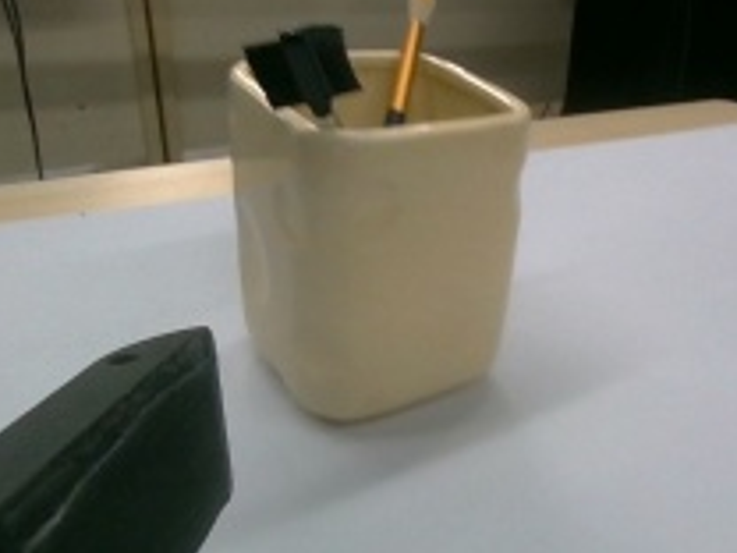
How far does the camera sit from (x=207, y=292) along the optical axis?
14.01 inches

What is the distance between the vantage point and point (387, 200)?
0.23 m

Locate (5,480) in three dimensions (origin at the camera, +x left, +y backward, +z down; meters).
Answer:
(0.028, -0.066, 0.016)

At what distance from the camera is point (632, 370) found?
309 mm

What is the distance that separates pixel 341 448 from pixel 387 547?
0.05m

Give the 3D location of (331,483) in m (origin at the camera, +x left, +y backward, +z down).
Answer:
(0.011, -0.257, 0.068)

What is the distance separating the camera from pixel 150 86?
150.5cm

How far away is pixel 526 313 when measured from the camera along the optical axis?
1.133 feet

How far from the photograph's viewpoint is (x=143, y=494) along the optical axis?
7.7 centimetres

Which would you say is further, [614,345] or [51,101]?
[51,101]

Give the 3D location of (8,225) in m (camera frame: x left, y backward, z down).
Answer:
(0.168, -0.404, -0.024)

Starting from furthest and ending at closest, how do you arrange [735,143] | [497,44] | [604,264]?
[497,44]
[735,143]
[604,264]

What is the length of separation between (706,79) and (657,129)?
96.3 cm

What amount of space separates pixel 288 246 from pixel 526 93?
71.39 inches

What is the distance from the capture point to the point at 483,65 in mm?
1845

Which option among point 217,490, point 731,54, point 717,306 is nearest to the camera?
point 217,490

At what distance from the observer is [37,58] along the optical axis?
139.4 centimetres

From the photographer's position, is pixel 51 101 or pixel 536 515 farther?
pixel 51 101

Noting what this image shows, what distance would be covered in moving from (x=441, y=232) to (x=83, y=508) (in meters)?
0.19

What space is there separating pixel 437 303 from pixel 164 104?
1379 mm

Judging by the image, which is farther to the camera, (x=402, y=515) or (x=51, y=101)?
(x=51, y=101)

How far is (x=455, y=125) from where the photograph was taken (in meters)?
0.23

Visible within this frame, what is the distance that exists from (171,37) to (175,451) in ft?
4.97
